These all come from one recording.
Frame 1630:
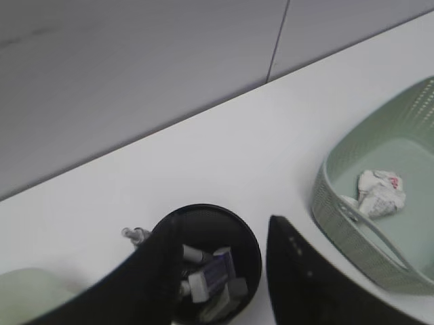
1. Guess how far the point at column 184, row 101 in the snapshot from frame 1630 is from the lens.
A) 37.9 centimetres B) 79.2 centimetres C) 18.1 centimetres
A
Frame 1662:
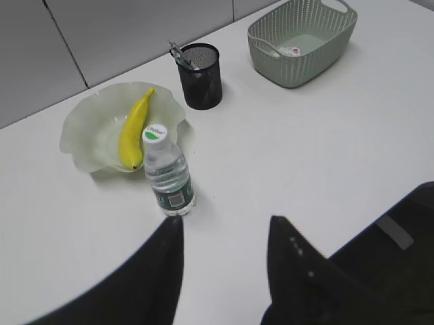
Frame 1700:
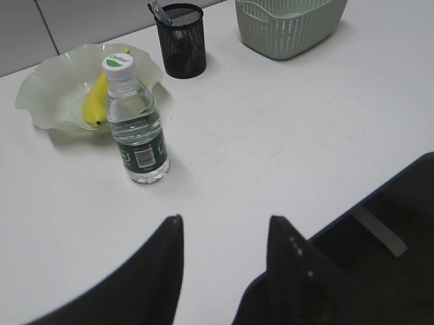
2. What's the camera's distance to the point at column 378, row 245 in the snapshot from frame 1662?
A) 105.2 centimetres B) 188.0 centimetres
A
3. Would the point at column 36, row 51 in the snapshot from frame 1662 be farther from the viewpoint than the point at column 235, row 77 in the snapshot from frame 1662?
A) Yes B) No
B
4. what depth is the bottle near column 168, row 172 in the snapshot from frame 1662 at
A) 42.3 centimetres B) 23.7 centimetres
A
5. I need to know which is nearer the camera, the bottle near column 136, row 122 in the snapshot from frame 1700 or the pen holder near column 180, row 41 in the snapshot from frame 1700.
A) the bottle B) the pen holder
A
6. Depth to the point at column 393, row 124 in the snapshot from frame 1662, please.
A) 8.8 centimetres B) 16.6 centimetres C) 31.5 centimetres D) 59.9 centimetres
D
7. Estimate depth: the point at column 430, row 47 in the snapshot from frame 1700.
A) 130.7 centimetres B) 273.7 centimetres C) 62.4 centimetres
C
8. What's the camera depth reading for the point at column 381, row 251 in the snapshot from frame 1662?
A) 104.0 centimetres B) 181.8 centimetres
A
